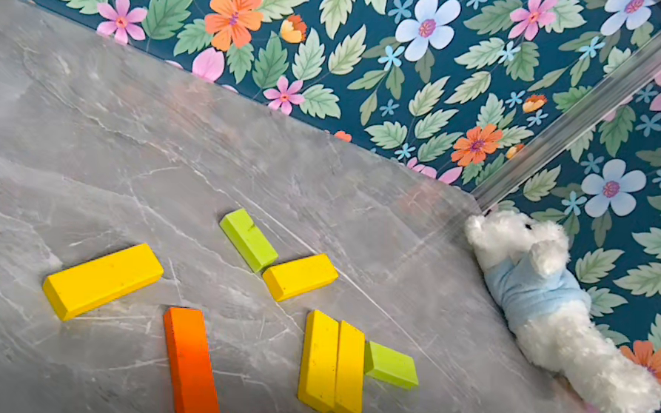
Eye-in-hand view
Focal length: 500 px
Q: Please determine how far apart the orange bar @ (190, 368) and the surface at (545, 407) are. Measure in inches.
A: It's about 20.1 inches.
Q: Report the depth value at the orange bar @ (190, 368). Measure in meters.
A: Depth: 0.351 meters.
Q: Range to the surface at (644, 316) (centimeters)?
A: Close to 81.7 centimeters.
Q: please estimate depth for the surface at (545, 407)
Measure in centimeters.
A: 67.3 centimeters.
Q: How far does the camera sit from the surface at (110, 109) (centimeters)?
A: I'd say 48.4 centimeters.
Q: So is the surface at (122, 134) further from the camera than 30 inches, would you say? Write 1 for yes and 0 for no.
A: 0
